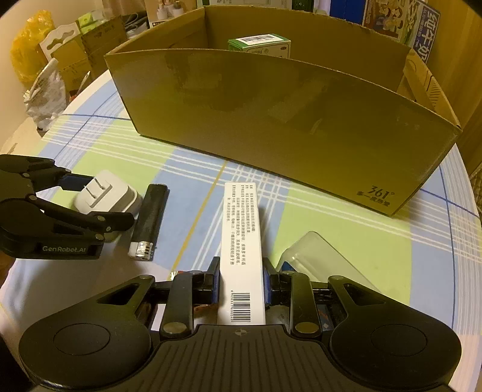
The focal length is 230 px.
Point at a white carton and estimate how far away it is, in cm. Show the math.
Pixel: (241, 247)
Edges: (220, 253), (261, 253)
Apparent size = 261 - 220 = 41 px
Physical size: about 2.4 cm
Depth = focal length * physical size / apparent size = 230 * 2.4 / 41 = 13.5 cm
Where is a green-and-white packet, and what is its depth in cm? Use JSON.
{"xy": [259, 44], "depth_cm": 17.0}
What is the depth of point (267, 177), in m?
0.24
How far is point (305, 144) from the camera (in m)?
0.18
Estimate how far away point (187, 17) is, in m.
0.24
